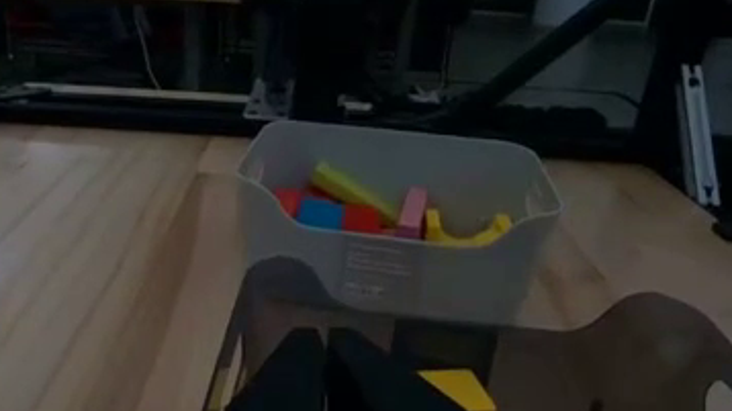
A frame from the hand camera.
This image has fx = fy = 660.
Of the surface at 162,354 and the surface at 285,140, the camera is farther from the surface at 285,140.
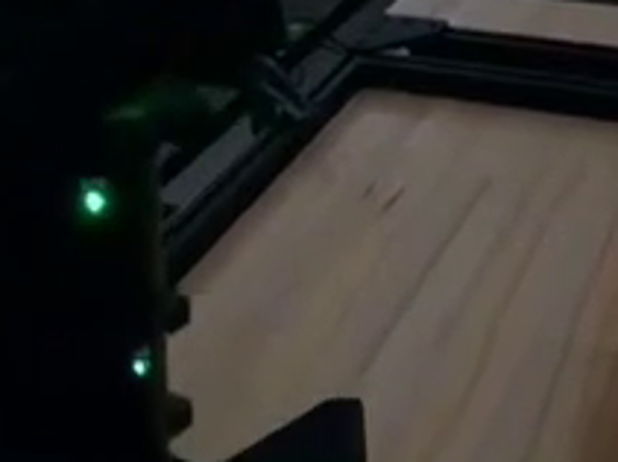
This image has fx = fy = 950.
Of the surface at 370,48 and the surface at 555,419, the camera is farther from the surface at 370,48.
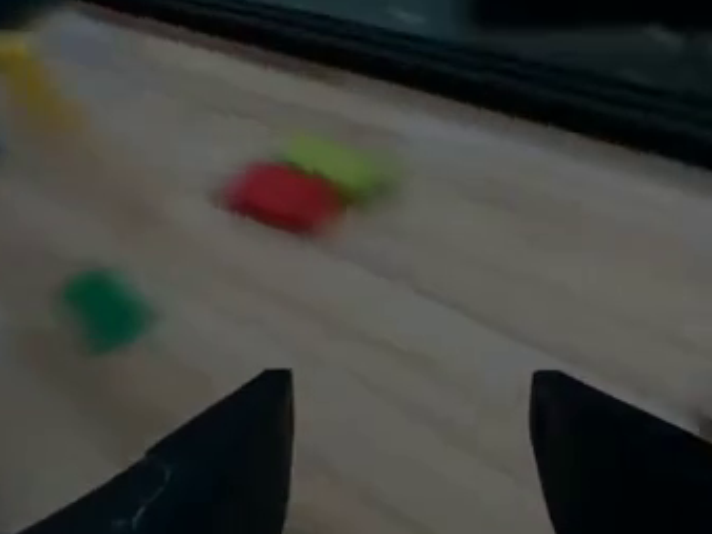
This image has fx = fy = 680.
Of the surface at 374,429 and the surface at 5,335, the camera is farther from the surface at 5,335.
